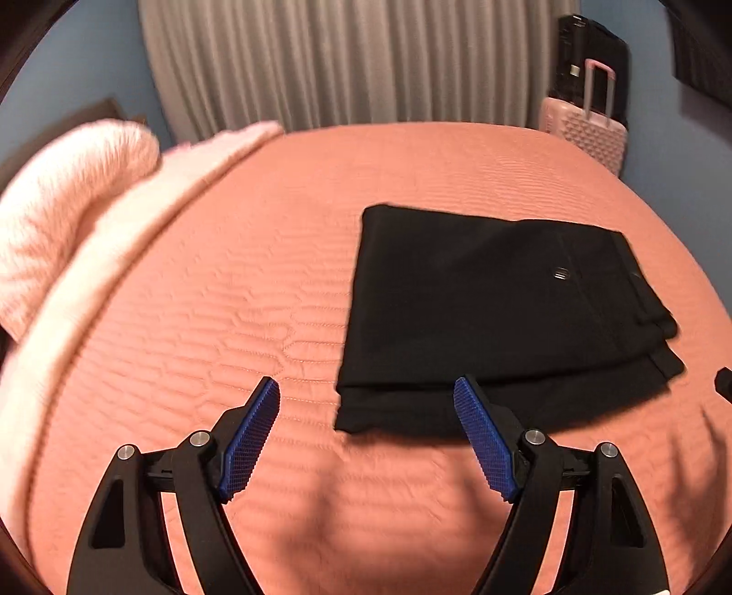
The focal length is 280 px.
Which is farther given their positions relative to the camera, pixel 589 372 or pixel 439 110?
pixel 439 110

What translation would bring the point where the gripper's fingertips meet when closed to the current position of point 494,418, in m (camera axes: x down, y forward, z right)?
(0.003, -0.046, 0.043)

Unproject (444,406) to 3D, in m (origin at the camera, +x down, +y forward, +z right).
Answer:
(0.063, 0.167, 0.049)

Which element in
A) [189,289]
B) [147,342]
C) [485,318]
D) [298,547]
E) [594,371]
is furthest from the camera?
[189,289]

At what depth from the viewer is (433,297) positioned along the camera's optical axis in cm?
23.8

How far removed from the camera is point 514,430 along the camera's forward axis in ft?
0.250

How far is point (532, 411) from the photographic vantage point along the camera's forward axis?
158 mm

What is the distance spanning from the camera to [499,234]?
0.284 metres

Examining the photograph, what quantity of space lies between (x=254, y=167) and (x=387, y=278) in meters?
0.580

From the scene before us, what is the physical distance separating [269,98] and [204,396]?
58.59 inches

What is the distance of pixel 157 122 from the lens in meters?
1.103

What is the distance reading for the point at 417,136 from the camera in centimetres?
66.0

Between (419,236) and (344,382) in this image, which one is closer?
(344,382)

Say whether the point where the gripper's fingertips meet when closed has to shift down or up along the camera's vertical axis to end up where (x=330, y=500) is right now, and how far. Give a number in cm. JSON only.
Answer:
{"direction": "down", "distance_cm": 8.8}

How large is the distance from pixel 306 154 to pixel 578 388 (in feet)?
2.366

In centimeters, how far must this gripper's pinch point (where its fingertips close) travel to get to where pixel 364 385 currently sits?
5.8

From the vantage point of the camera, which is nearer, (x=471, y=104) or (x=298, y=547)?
(x=298, y=547)

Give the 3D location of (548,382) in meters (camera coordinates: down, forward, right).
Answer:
(0.054, 0.169, 0.131)

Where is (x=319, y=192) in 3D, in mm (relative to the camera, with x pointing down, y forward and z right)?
(-191, 443, -79)

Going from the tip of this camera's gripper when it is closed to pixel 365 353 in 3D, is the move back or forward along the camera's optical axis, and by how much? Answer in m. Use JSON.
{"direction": "forward", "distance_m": 0.075}

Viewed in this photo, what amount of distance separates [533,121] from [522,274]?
1308 millimetres

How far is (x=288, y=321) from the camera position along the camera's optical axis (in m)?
0.257

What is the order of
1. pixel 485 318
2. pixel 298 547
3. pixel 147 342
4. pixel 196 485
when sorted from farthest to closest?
1. pixel 147 342
2. pixel 485 318
3. pixel 298 547
4. pixel 196 485

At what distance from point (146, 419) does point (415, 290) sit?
28.1 cm

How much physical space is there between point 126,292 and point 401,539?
18.81 inches

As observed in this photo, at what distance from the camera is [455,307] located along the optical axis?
0.746ft

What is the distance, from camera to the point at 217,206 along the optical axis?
47.5 centimetres
